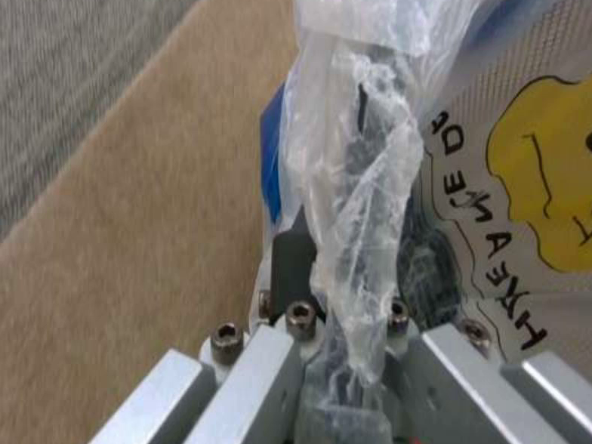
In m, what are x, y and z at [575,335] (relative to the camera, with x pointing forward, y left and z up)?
(0.204, -0.155, -0.047)

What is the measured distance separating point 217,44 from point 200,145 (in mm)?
110

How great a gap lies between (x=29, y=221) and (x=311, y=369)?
33.4cm

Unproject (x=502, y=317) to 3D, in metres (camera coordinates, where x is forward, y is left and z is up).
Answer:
(0.233, -0.131, -0.045)

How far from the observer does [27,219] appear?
0.32 meters

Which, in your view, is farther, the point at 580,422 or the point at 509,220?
the point at 509,220

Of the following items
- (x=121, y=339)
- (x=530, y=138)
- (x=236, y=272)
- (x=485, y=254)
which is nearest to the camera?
(x=530, y=138)

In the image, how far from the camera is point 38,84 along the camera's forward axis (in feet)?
1.21

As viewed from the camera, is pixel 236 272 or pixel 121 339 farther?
pixel 236 272

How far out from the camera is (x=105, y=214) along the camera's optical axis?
337mm

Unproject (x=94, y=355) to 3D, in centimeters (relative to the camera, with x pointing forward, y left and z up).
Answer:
(29.8, 16.7, -8.3)

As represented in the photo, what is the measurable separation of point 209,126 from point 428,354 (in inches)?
13.78

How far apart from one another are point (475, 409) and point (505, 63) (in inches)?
6.18

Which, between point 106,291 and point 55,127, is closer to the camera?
point 106,291

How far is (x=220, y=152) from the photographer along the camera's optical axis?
0.39m

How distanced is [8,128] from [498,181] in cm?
42.0

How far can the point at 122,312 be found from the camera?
1.033 feet

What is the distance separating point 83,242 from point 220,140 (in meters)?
0.15

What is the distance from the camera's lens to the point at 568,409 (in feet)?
0.23

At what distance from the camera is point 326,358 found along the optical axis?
0.331 feet

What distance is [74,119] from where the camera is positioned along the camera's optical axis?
37.0 cm

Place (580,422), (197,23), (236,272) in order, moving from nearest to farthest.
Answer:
(580,422), (236,272), (197,23)

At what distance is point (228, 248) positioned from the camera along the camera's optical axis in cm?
36.3
